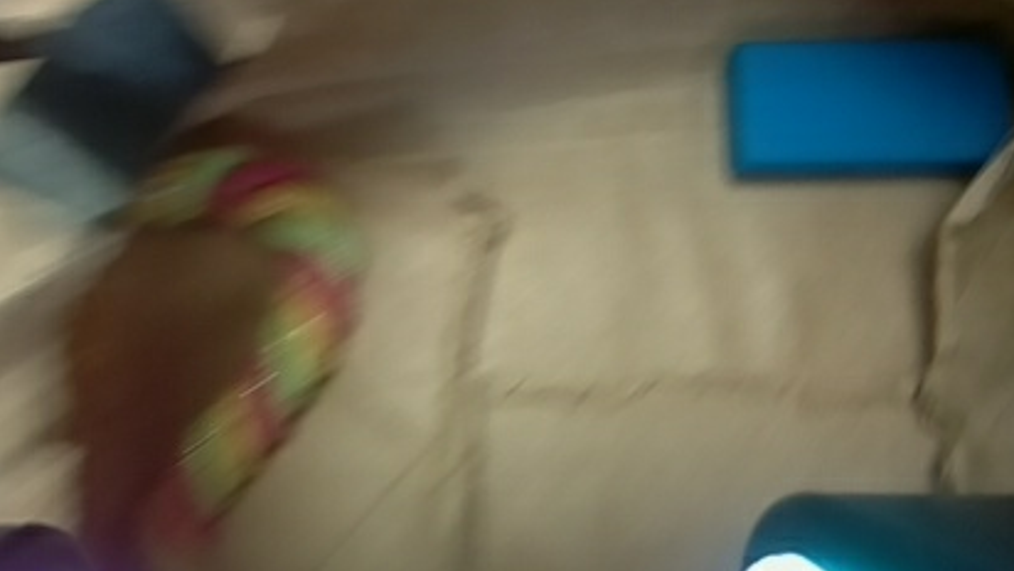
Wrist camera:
Jaw opening for the blue block at (897, 107)? Measure in cm. Reply in plain English. Answer: The breadth of the blue block at (897, 107) is about 3.1 cm.
Checking: how far is the blue block at (897, 107) from my camera right now? Measure in cm. Reply in plain English. Answer: The camera is separated from the blue block at (897, 107) by 17.8 cm.
What's the span of the blue block at (897, 107) along its longest direction? Measure in cm. Reply in plain English. Answer: The maximum extent of the blue block at (897, 107) is roughly 6.4 cm.
